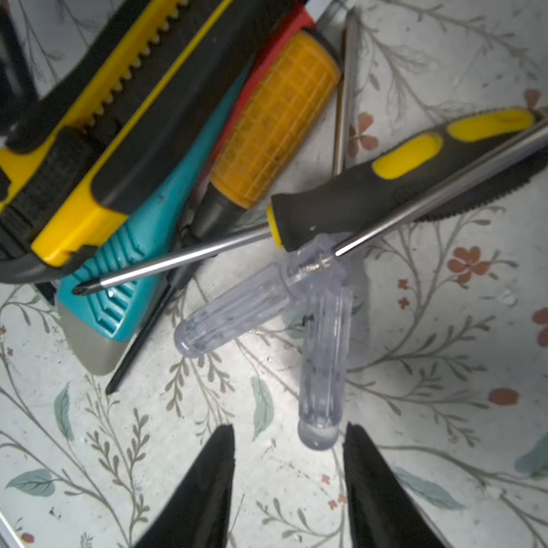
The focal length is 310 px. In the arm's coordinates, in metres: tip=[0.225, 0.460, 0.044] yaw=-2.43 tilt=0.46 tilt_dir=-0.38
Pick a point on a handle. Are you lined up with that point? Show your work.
Handle: pixel (350, 202)
Where the gripper would land: (298, 412)
Gap right in the image ≈ 0.018 m
Gap up in the image ≈ 0.069 m
Image right, in the arm's axes = (cos(yaw), sin(yaw)) = (cos(-2.43), sin(-2.43)) = (-0.757, -0.653)
Image up, in the arm's axes = (-sin(yaw), cos(yaw)) = (0.653, -0.757)
Move = gap right · image right + gap up · image up = 0.018 · (-0.757, -0.653) + 0.069 · (0.653, -0.757) = (0.031, -0.064) m
New position = tip + move = (0.225, 0.460) + (0.031, -0.064) = (0.256, 0.396) m
Distance to move = √(0.031² + (-0.064)²) = 0.071 m
Lined up (within 0.02 m)? 0.071 ≥ 0.02, so no
